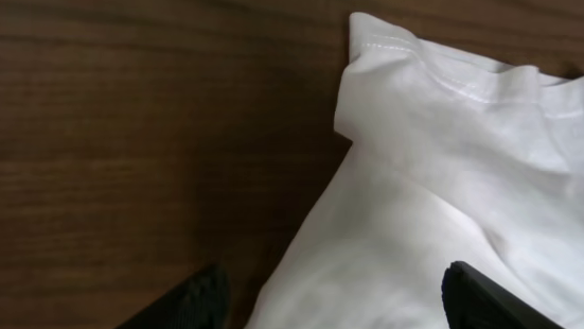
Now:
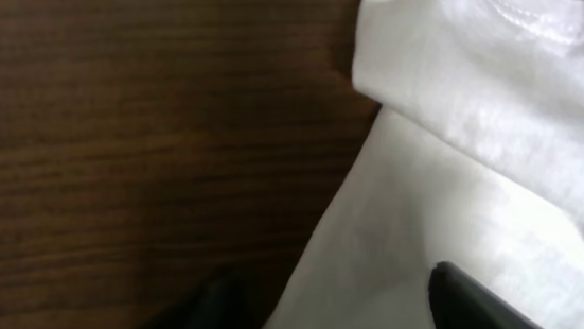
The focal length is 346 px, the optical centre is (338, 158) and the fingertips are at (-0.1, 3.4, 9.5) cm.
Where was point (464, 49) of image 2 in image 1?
[406, 109]
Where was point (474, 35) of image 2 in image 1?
[414, 99]
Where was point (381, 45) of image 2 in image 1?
[354, 101]
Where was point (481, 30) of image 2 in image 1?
[421, 95]
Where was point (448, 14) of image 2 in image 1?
[398, 86]
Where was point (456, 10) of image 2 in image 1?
[403, 83]
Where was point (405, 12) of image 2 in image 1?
[370, 82]
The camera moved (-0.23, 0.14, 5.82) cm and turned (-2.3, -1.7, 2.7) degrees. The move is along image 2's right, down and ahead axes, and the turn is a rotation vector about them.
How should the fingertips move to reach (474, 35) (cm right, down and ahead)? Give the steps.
In image 1: (414, 99)
Lens distortion: small
Corrected for the turn = (414, 99) rotated by (2.3, 1.7, -2.7) degrees = (422, 80)
Parallax in x = 422 − 474 = -52 px
Pixels from centre = 422 − 338 = 84 px
Depth = (focal length × move right − pixels from centre × move ahead) ÷ parallax = (346 × (-0.23) − 84 × 5.82) ÷ (-52) = (-79.58 − 488.88) ÷ (-52) = -568.46 ÷ (-52) = 10.9 cm
Right of the camera = (x − centre x) × depth ÷ focal length = (474 − 338) × 10.9 ÷ 346 = 4.3 cm
Down from the camera = (y − centre y) × depth ÷ focal length = (35 − 158) × 10.9 ÷ 346 = -3.9 cm
Offset = (right, down, depth) − fingertips = (4.3, -3.9, 10.9) − (-0.1, 3.4, 9.5) = (4.4, -7.3, 1.4) cm
Between the fingers? no
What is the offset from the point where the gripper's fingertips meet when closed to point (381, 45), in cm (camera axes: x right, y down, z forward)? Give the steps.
In image 1: (354, 101)
Lens distortion: small
Corrected for the turn = (354, 101) rotated by (2.3, 1.7, -2.7) degrees = (361, 86)
Parallax in y = 86 − 45 = 41 px
Pixels from centre = 86 − 158 = -72 px
Depth = (focal length × move down − pixels from centre × move ahead) ÷ parallax = (346 × 0.14 − (-72) × 5.82) ÷ 41 = (48.44 − (-419.04)) ÷ 41 = 467.48 ÷ 41 = 11.4 cm
Right of the camera = (x − centre x) × depth ÷ focal length = (381 − 338) × 11.4 ÷ 346 = 1.4 cm
Down from the camera = (y − centre y) × depth ÷ focal length = (45 − 158) × 11.4 ÷ 346 = -3.7 cm
Offset = (right, down, depth) − fingertips = (1.4, -3.7, 11.4) − (-0.1, 3.4, 9.5) = (1.5, -7.1, 1.9) cm
Between the fingers? no
